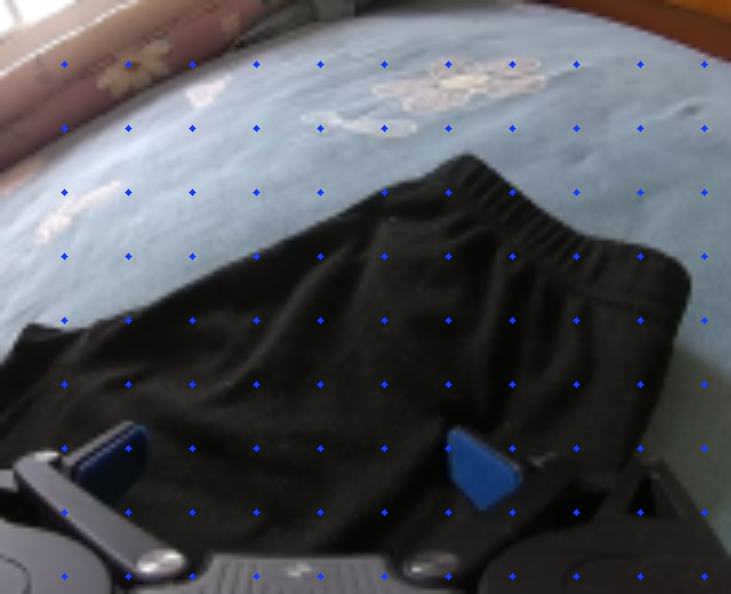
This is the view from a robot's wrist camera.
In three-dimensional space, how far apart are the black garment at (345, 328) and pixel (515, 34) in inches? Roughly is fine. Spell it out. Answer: nineteen inches
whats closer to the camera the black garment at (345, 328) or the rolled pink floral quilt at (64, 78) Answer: the black garment
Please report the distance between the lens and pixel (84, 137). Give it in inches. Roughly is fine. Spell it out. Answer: twenty-six inches
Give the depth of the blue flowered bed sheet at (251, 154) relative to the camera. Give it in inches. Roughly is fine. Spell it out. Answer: fourteen inches
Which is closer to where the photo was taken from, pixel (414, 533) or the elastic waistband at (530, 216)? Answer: pixel (414, 533)
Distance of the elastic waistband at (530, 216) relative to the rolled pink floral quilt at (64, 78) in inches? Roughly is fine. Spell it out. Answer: thirty-seven inches
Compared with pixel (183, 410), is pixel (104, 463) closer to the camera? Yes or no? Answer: yes
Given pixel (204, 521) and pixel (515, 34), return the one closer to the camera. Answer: pixel (204, 521)
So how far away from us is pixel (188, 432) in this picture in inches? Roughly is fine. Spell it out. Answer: seven inches
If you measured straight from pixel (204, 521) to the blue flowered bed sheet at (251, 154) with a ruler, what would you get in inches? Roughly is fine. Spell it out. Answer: twelve inches
